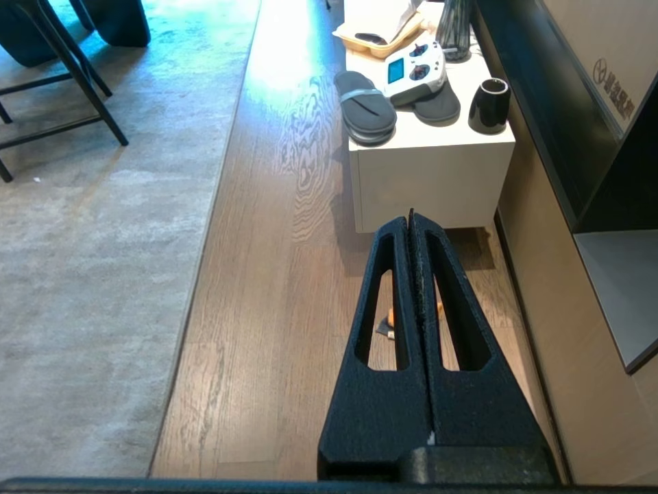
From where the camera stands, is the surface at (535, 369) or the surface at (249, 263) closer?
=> That's the surface at (535, 369).
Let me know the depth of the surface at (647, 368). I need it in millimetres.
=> The camera is 649mm from the surface at (647, 368).
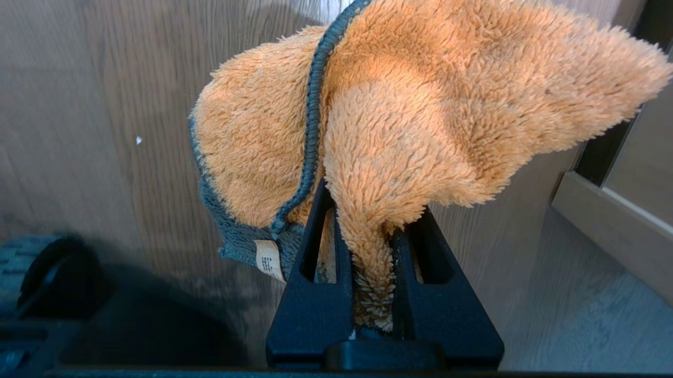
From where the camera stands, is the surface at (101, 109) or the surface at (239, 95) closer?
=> That's the surface at (239, 95).
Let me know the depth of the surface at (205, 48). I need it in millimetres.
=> The camera is 385mm from the surface at (205, 48).
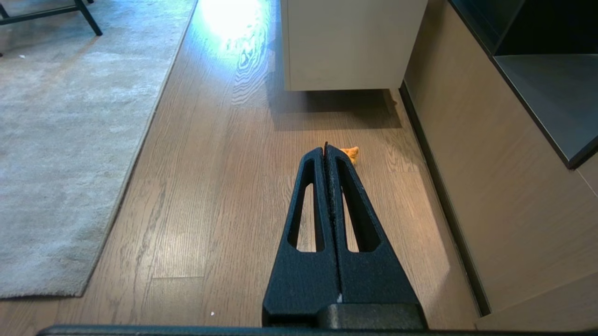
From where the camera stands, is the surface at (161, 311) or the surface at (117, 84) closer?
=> That's the surface at (161, 311).
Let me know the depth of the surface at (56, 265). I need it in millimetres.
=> The camera is 731mm from the surface at (56, 265).
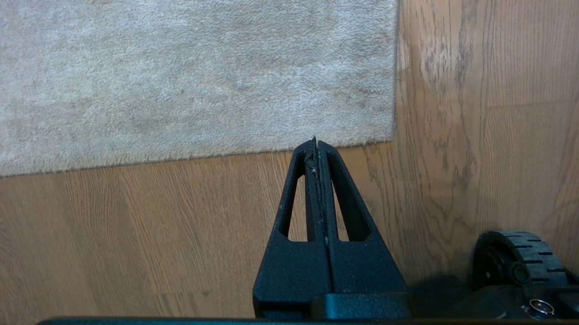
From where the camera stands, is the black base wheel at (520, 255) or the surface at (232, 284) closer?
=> That's the black base wheel at (520, 255).
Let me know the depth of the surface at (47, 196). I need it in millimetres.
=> The camera is 568mm from the surface at (47, 196).
